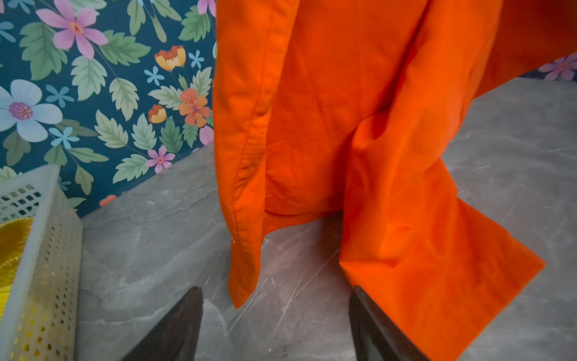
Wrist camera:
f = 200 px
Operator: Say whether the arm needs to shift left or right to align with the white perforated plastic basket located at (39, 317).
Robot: left
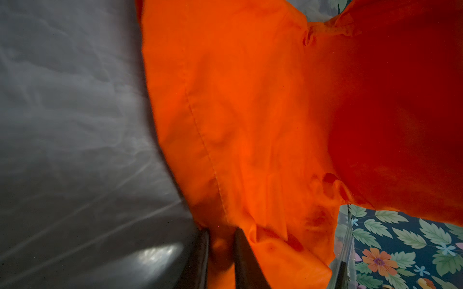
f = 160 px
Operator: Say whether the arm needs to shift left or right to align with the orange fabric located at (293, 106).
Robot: right
